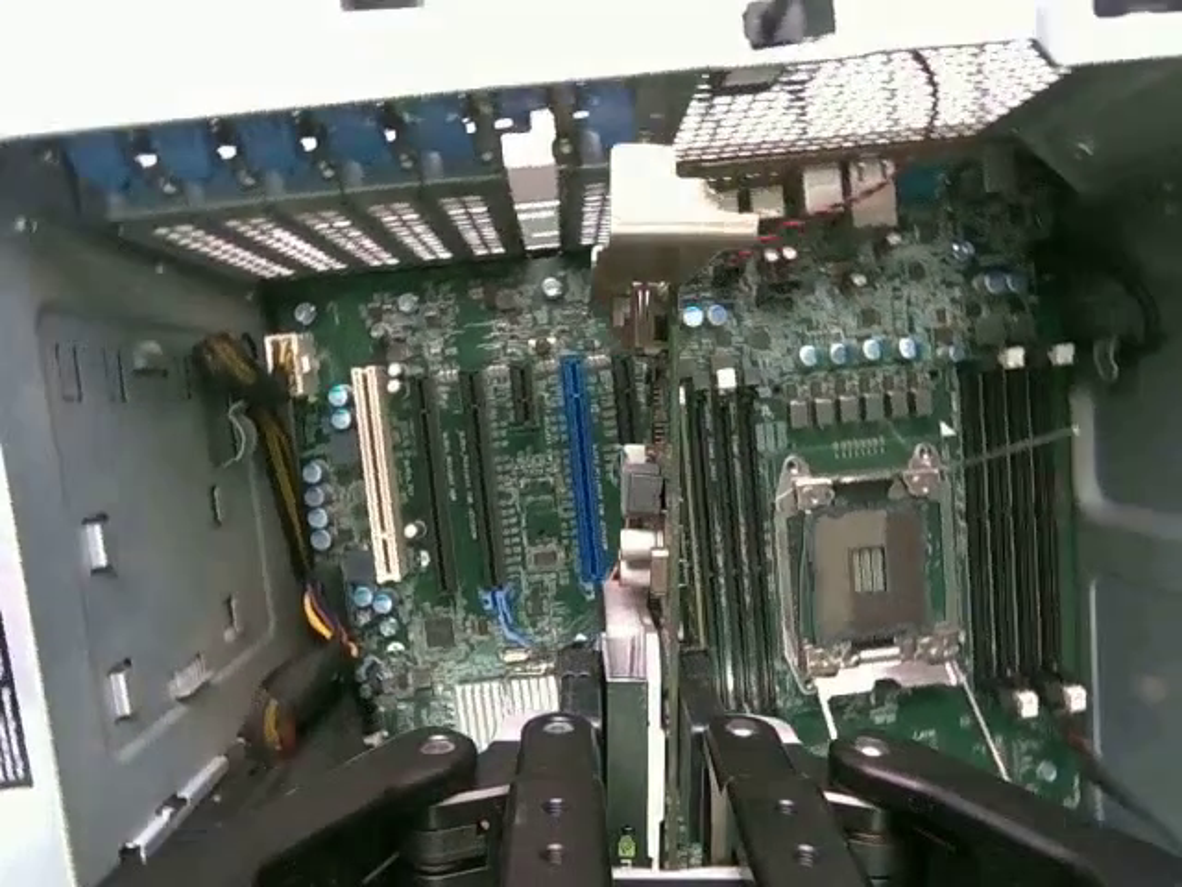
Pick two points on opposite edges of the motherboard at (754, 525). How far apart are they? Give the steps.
Actual size ~ 30.3 cm
Edges: (341, 595), (1066, 474)
Size in the image = sqrt((1066 - 341)**2 + (595 - 474)**2) = 735 px
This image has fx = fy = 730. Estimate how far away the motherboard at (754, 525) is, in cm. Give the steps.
Depth = focal length * actual size / size in the image = 730 * 30.3 / 735 = 30.1 cm
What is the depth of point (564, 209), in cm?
22.3
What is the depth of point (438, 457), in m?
0.289
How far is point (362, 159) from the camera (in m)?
0.175
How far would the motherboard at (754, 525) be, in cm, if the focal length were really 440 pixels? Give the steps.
Depth = focal length * actual size / size in the image = 440 * 30.3 / 735 = 18.1 cm
